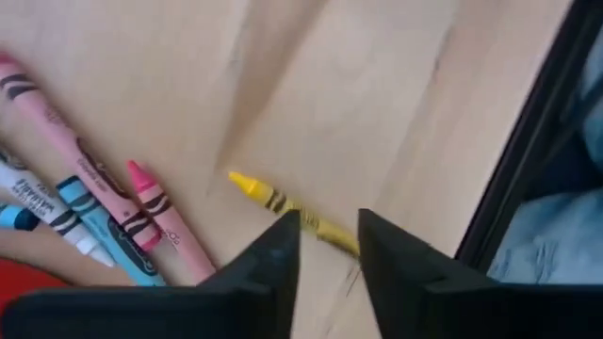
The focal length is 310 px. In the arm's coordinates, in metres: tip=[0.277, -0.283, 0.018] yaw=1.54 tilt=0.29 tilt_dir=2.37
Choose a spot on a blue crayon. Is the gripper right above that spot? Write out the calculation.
Blue crayon: at (82, 201)
Spot straight below the gripper: (312, 204)
Error right in the picture ≈ -0.090 m
Error up in the picture ≈ 0.007 m
Picture right, in the arm's axes = (cos(yaw), sin(yaw)) = (cos(1.54), sin(1.54)) = (0.031, 1.000)
Picture up, in the arm's axes = (-sin(yaw), cos(yaw)) = (-1.000, 0.031)
Move = error right * picture right + error up * picture up = -0.090 * (0.031, 1.000) + 0.007 * (-1.000, 0.031) = (-0.010, -0.090) m
Goal = tip + move = (0.277, -0.283) + (-0.010, -0.090) = (0.267, -0.373) m
Length of the move = sqrt((-0.010)^2 + (-0.090)^2) = 0.091 m
Lined up (within 0.02 m)? 0.091 >= 0.02, so no
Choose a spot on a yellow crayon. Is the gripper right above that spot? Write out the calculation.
Yellow crayon: at (332, 234)
Spot straight below the gripper: (312, 204)
Error right in the picture ≈ 0.009 m
Error up in the picture ≈ -0.014 m
Picture right, in the arm's axes = (cos(yaw), sin(yaw)) = (cos(1.54), sin(1.54)) = (0.031, 1.000)
Picture up, in the arm's axes = (-sin(yaw), cos(yaw)) = (-1.000, 0.031)
Move = error right * picture right + error up * picture up = 0.009 * (0.031, 1.000) + (-0.014) * (-1.000, 0.031) = (0.014, 0.009) m
Goal = tip + move = (0.277, -0.283) + (0.014, 0.009) = (0.291, -0.274) m
Length of the move = sqrt(0.014^2 + 0.009^2) = 0.017 m
Lined up (within 0.02 m)? 0.017 < 0.02, so yes
